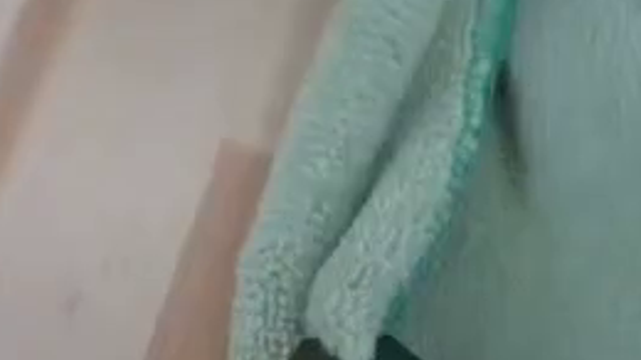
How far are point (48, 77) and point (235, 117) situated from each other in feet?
0.110

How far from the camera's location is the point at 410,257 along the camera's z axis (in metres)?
0.113

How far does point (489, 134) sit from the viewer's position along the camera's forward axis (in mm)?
131

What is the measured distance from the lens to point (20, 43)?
138 mm

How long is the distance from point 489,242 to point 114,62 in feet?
0.228

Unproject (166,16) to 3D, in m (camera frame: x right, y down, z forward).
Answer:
(-0.027, -0.028, 0.140)

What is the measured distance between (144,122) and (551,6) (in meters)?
0.070

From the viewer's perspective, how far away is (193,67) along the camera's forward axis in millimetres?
137

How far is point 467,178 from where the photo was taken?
0.128m

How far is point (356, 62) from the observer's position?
0.391 feet

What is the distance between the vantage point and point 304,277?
0.114 m

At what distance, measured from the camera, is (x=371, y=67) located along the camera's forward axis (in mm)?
119

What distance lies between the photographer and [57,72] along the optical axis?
13.6 centimetres

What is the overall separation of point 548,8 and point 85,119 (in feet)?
0.259

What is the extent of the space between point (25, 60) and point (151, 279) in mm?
46

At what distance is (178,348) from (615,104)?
0.258 ft

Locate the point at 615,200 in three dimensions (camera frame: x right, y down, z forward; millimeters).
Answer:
(45, 3, 127)

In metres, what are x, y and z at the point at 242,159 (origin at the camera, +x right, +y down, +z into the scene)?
(-0.013, -0.003, 0.132)
